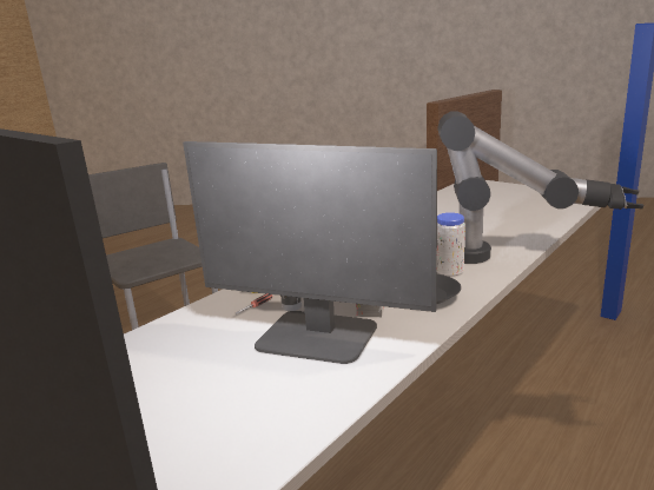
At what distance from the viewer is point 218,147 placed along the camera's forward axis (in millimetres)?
1091

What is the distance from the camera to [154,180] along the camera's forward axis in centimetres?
281.5

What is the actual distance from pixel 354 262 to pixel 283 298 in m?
0.280

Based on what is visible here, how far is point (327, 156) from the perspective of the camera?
101.0 centimetres

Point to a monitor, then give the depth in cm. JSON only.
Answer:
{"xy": [317, 234], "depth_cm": 107.5}

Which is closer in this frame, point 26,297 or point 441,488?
point 26,297

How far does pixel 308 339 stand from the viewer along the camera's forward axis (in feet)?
3.734

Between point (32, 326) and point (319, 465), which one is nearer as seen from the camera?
point (32, 326)

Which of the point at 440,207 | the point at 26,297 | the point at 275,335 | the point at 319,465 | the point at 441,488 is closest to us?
the point at 26,297

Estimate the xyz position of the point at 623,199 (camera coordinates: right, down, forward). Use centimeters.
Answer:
(78.2, -12.0, 138.0)

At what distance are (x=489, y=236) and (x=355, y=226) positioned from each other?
77.1 cm

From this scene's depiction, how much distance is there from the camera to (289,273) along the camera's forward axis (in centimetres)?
113.1

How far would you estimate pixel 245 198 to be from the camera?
3.635 feet

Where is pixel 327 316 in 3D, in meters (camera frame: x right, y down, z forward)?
(0.001, 0.146, 1.144)

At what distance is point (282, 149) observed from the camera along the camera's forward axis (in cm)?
104.1

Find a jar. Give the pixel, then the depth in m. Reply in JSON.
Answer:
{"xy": [450, 244], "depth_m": 1.368}

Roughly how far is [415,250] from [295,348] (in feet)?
1.032

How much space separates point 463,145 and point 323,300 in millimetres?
558

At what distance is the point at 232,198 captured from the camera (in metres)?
1.119
